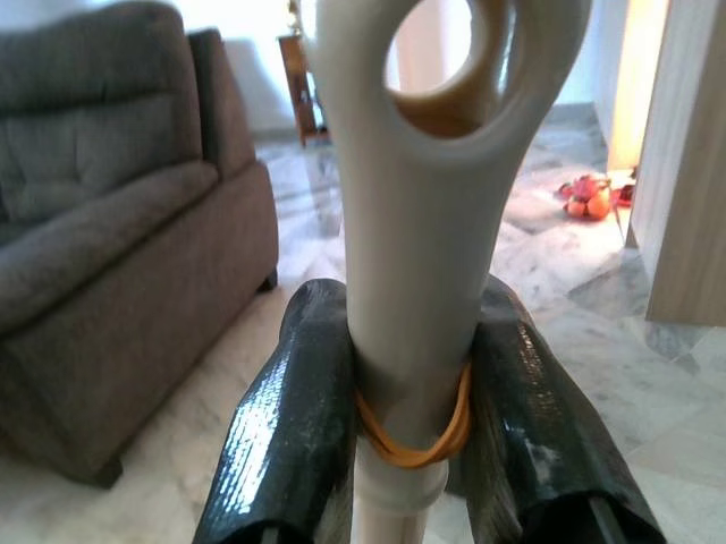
* **camera range to the surface at (669, 300):** 116.2 centimetres
* **camera range to the surface at (674, 25):** 117.5 centimetres
* **camera range to the surface at (193, 495):** 98.4 centimetres
* **camera range to the surface at (644, 413):** 97.3 centimetres
* **camera range to the surface at (682, 151):** 100.5 centimetres
